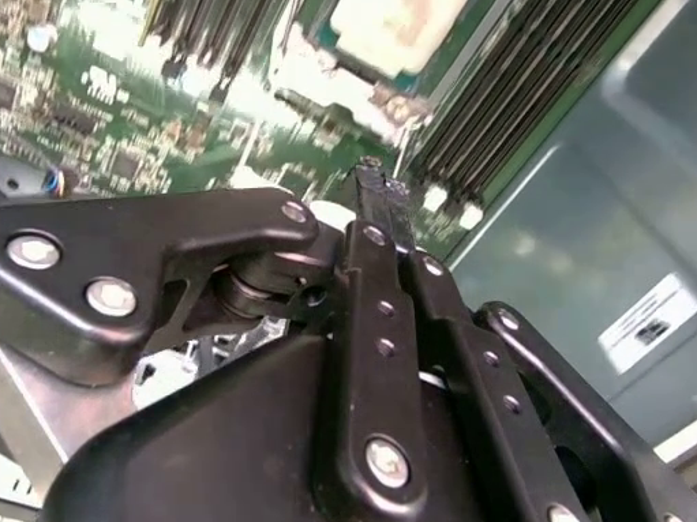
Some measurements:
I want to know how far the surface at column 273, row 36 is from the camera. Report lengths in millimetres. approx. 215 mm
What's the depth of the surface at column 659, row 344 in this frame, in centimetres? approx. 16.0 cm
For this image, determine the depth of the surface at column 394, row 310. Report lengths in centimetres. approx. 9.6 cm
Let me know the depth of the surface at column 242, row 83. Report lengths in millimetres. approx. 226 mm
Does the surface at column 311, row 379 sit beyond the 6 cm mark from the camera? yes
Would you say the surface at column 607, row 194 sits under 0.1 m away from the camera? no
